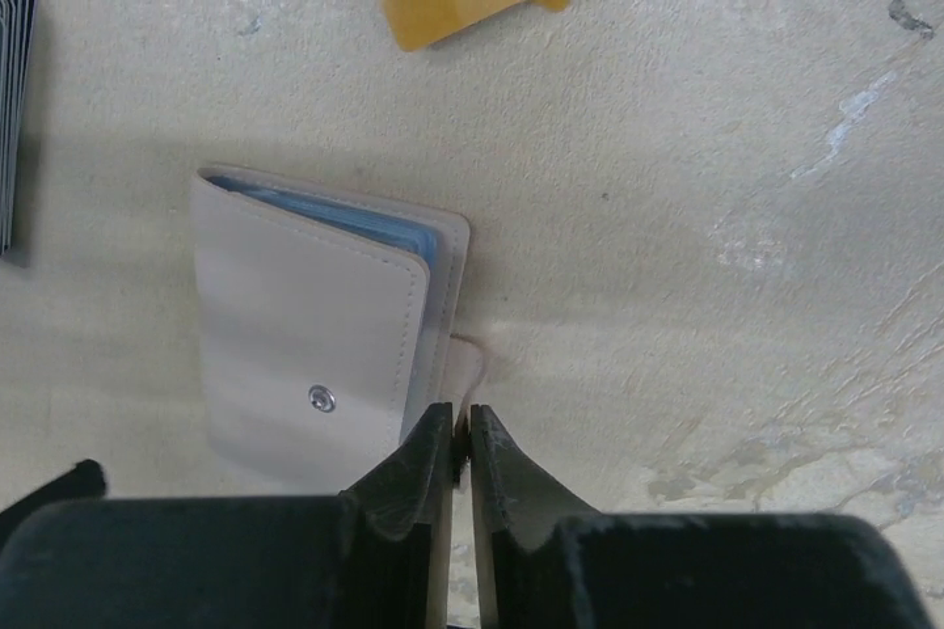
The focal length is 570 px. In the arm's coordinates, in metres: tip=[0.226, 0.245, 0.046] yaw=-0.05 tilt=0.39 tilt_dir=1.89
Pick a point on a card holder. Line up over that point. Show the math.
Card holder: pixel (331, 267)
Going straight down, the gripper lands at: (482, 349)
Gap right in the picture ≈ -0.034 m
Gap up in the picture ≈ 0.037 m
Picture right, in the arm's axes = (cos(yaw), sin(yaw)) = (cos(-0.05), sin(-0.05)) = (0.999, -0.050)
Picture up, in the arm's axes = (-sin(yaw), cos(yaw)) = (0.050, 0.999)
Move = gap right * picture right + gap up * picture up = -0.034 * (0.999, -0.050) + 0.037 * (0.050, 0.999) = (-0.032, 0.039) m
New position = tip + move = (0.226, 0.245) + (-0.032, 0.039) = (0.194, 0.284) m
Length of the move = sqrt((-0.032)^2 + 0.039^2) = 0.050 m
Already lined up (within 0.02 m)? 0.050 >= 0.02, so no
